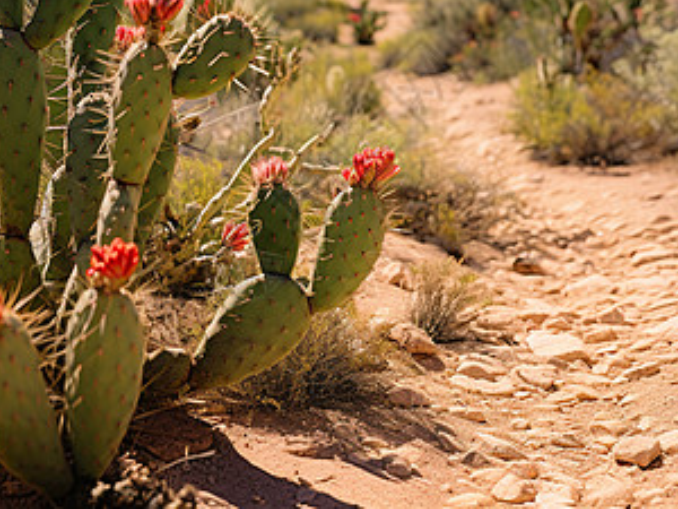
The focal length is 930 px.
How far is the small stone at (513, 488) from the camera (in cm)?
335.0
